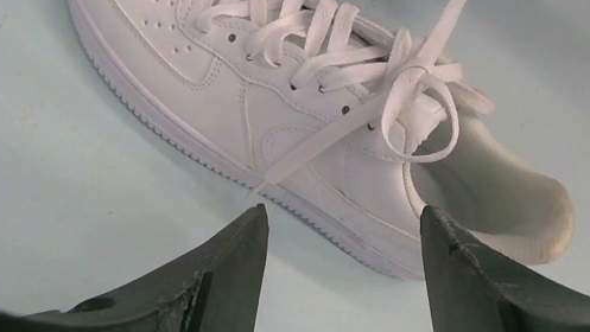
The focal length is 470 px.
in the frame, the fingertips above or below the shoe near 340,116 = below
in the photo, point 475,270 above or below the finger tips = below
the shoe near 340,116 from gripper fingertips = 6 cm
